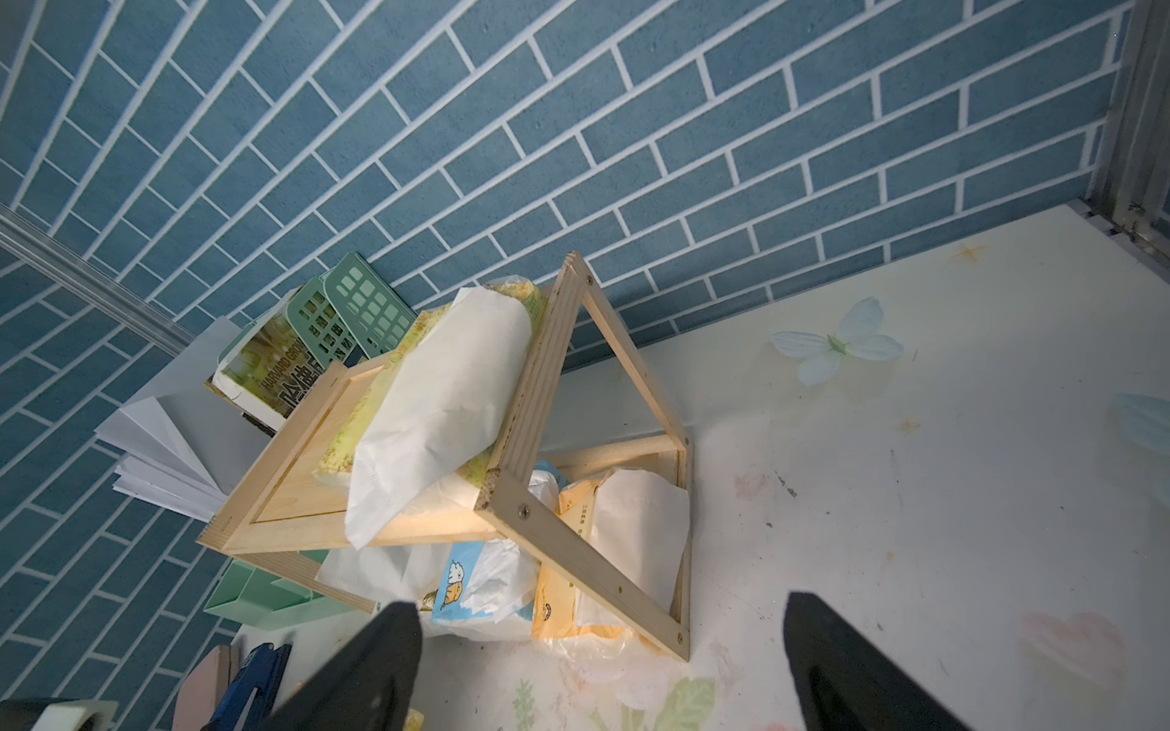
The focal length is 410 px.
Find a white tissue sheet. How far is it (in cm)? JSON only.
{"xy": [436, 422], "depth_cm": 17.4}
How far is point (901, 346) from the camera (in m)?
0.380
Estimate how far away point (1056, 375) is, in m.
0.306
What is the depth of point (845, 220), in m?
0.444
